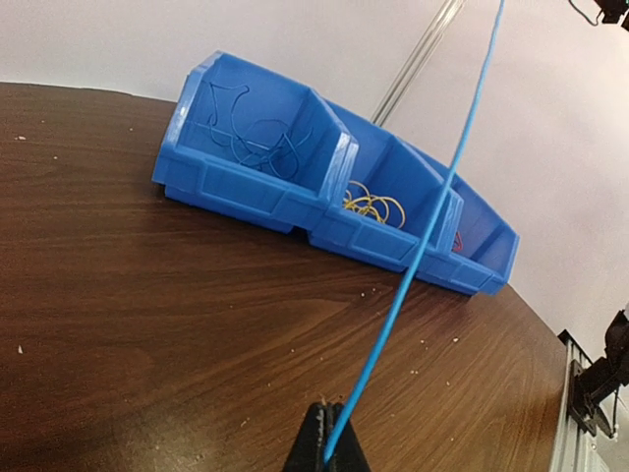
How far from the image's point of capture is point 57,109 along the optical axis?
0.944 feet

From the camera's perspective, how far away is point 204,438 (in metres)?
0.143

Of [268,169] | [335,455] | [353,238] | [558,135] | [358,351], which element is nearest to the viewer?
[335,455]

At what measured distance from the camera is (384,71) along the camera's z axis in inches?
29.62

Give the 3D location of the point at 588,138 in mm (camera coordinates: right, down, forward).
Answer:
(562, -228, 520)

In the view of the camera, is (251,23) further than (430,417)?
Yes

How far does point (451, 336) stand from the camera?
0.341 meters

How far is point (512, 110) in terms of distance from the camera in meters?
0.631

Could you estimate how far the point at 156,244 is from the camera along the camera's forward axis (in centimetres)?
23.1

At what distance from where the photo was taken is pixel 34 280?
14.8 centimetres

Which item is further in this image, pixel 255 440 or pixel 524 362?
pixel 524 362

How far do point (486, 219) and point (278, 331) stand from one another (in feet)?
1.282

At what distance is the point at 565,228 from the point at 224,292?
68.4cm

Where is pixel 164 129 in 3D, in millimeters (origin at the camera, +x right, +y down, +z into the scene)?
(-206, -152, 380)

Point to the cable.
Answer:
[408, 280]

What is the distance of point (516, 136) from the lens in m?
0.633

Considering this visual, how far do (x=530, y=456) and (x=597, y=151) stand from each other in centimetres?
61.3

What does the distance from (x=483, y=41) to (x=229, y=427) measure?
2.964 ft
